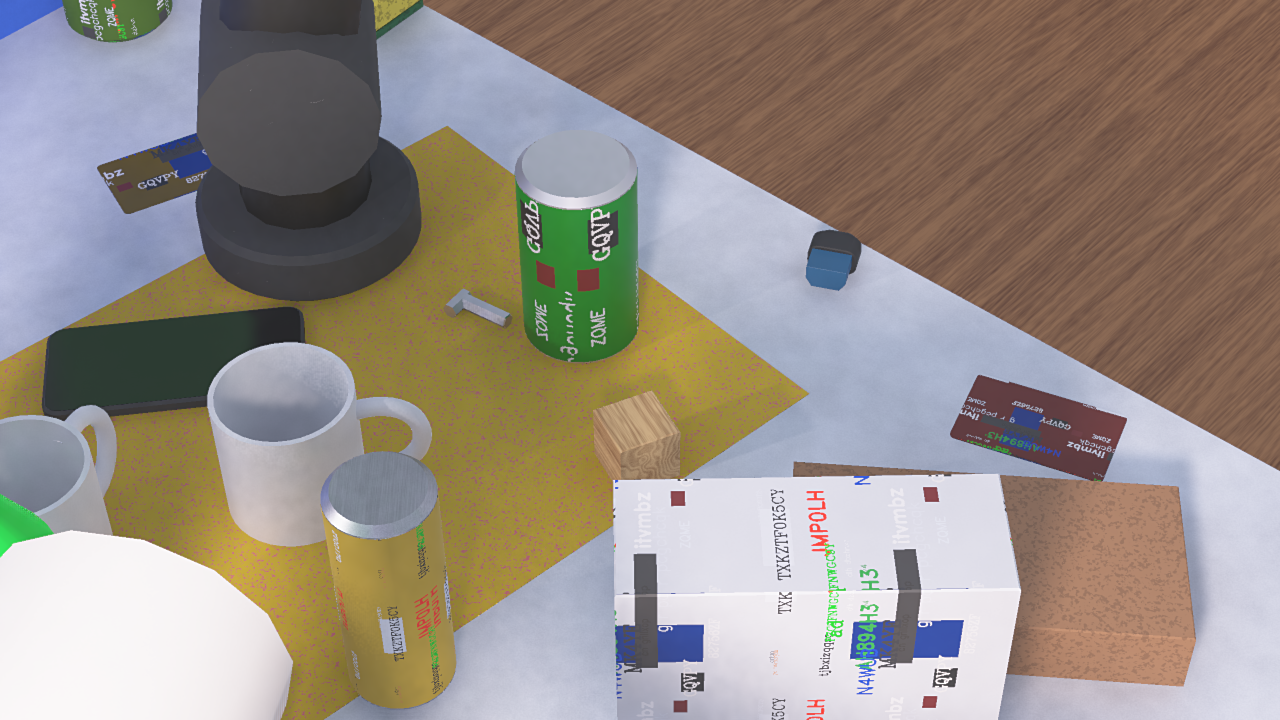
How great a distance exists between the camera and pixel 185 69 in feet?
4.657

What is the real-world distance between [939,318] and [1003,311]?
0.956m

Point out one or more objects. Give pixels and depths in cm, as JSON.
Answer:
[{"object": "phone", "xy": [155, 359], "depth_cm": 120.9}]

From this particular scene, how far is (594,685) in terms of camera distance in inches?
41.49

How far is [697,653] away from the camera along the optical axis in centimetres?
86.8

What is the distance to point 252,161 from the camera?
1.189 m

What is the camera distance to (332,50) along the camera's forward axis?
3.787 feet

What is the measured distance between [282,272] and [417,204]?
9.5 cm

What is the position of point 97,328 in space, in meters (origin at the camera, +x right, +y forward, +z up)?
(-0.311, 1.228, 0.018)

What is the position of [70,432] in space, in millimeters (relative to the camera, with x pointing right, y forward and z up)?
(-281, 1058, -36)

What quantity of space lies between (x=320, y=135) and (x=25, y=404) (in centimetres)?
22.4

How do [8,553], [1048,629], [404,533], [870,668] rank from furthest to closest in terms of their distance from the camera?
1. [1048,629]
2. [404,533]
3. [870,668]
4. [8,553]

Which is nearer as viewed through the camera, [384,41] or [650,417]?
[650,417]

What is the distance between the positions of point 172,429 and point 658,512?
0.407 metres

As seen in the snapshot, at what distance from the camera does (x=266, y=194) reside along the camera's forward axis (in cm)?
123.4

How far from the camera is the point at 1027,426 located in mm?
1177

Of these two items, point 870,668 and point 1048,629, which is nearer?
point 870,668

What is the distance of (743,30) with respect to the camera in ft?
8.296
